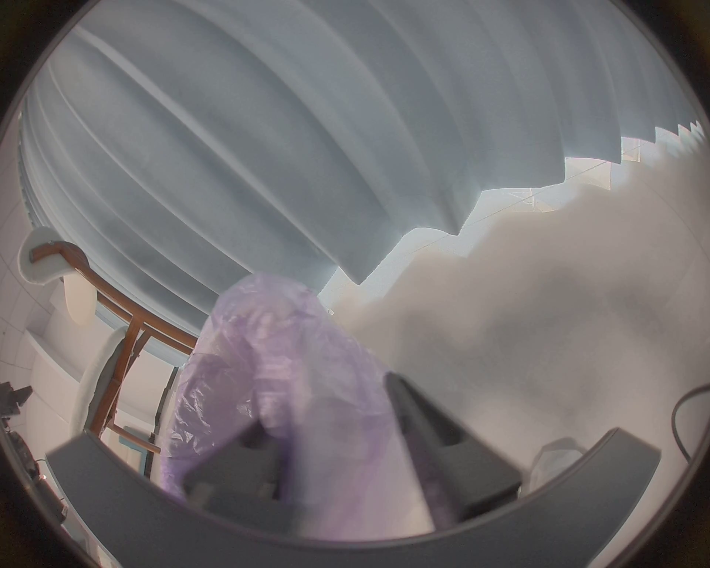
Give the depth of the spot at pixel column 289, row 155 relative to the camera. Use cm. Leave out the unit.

24.9

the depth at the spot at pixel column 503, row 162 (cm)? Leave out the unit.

25.0

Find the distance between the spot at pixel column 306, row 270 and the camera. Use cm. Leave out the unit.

46.0

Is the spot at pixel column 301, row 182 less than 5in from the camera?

no

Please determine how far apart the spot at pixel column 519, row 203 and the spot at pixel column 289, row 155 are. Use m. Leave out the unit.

0.407

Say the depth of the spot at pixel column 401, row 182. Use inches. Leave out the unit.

12.3

